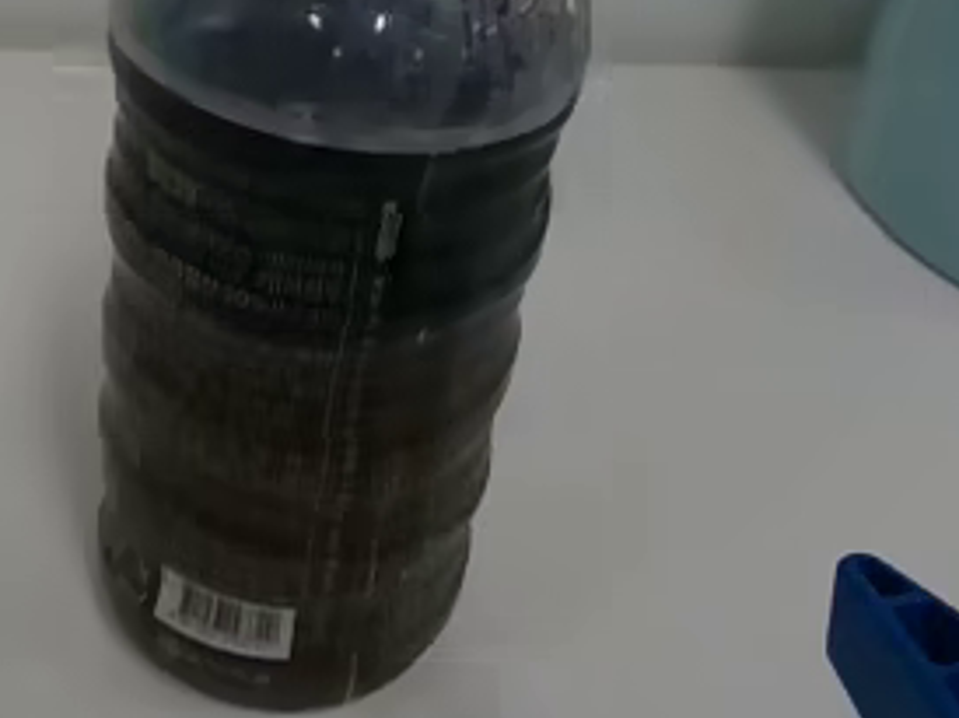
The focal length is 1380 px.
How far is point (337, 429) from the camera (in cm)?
20.0
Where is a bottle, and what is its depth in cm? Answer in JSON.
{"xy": [348, 61], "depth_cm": 17.1}
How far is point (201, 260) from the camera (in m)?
0.188
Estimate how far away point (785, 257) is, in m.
0.384
